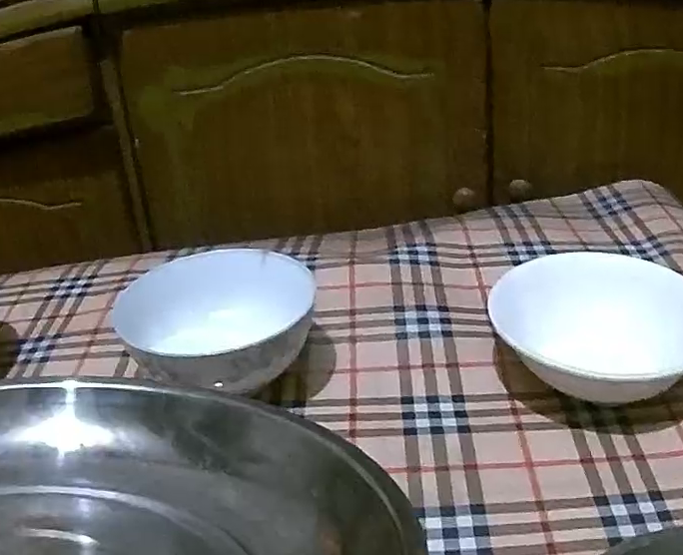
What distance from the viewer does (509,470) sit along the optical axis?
0.401m

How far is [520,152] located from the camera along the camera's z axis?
765 mm

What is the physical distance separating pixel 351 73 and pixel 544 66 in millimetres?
194

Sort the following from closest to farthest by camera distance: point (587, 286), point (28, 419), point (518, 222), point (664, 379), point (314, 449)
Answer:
1. point (314, 449)
2. point (28, 419)
3. point (664, 379)
4. point (587, 286)
5. point (518, 222)

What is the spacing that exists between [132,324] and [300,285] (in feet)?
0.366

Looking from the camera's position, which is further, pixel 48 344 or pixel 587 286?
pixel 48 344

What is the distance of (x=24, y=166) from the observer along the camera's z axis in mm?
796

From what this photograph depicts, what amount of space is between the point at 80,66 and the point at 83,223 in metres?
0.192

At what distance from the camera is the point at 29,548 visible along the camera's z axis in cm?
17.9

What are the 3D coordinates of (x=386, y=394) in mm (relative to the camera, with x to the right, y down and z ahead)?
(29, 75, 472)

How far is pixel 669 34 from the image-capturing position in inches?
27.27

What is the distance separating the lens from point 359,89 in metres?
0.747

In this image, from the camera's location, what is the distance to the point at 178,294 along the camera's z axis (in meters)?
0.509

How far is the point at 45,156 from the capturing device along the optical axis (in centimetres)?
79.1

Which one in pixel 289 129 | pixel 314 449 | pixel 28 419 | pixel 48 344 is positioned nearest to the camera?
pixel 314 449

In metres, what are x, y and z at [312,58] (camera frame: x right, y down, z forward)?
(-0.028, -0.224, 0.734)

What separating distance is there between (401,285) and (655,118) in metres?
0.373

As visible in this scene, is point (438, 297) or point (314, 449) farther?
point (438, 297)

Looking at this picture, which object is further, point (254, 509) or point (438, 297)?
point (438, 297)

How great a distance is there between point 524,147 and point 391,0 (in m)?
0.204

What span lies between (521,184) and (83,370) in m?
0.490

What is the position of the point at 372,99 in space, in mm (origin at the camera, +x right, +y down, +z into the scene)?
(32, -184, 750)

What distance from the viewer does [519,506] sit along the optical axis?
0.374 meters
